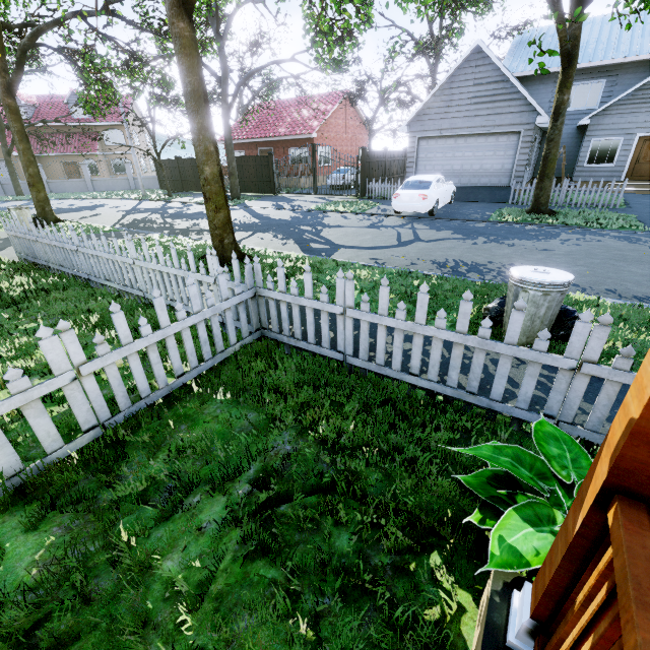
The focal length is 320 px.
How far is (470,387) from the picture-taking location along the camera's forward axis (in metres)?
2.97

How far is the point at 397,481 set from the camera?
2.32m

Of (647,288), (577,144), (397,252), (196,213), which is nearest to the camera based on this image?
(647,288)

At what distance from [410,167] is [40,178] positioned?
58.6 ft

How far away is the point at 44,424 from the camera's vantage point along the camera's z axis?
2438 millimetres

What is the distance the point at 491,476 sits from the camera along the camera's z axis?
194 cm

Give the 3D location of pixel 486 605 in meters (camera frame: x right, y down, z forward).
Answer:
(0.72, 1.25, 1.45)

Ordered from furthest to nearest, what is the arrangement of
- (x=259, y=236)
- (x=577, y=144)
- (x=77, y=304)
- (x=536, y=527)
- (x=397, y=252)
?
(x=577, y=144) > (x=259, y=236) > (x=397, y=252) > (x=77, y=304) > (x=536, y=527)

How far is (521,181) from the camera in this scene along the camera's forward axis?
634 inches

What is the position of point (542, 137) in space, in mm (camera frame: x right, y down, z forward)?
(14098, -12126, 21031)

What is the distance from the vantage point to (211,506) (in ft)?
7.45

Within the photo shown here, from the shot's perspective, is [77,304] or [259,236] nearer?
[77,304]

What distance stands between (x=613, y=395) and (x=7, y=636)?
3951mm

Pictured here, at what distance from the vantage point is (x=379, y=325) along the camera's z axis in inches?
128

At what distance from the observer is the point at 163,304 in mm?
3025

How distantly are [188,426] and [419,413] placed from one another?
2120 mm

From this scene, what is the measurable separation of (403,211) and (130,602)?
15317mm

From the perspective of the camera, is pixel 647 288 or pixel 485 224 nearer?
pixel 647 288

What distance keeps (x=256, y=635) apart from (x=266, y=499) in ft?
2.46

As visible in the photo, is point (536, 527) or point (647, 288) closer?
point (536, 527)

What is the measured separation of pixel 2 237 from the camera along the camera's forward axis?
11.9 meters

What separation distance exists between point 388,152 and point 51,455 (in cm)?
2226

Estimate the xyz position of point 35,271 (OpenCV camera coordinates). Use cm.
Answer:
(-648, -119, 726)
